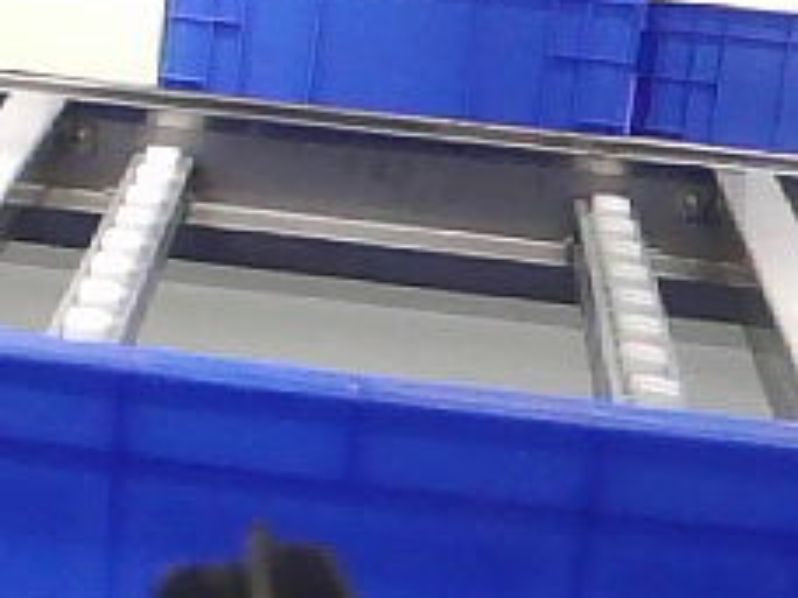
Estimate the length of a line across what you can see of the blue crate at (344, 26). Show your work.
Actual span ≈ 39.8 cm
Edge pixels: (167, 5), (634, 52)
Apparent span = √((634 - 167)² + (52 - 5)²) = 469 px
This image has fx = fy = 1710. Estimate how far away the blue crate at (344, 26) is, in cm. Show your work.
Distance from the camera = focal length × actual span / apparent span = 1710 × 39.8 / 469 = 145.1 cm
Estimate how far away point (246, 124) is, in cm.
114.6
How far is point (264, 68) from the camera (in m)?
1.477
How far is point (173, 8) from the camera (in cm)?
147.4
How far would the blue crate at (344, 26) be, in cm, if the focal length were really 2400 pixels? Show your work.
Distance from the camera = focal length × actual span / apparent span = 2400 × 39.8 / 469 = 203.7 cm
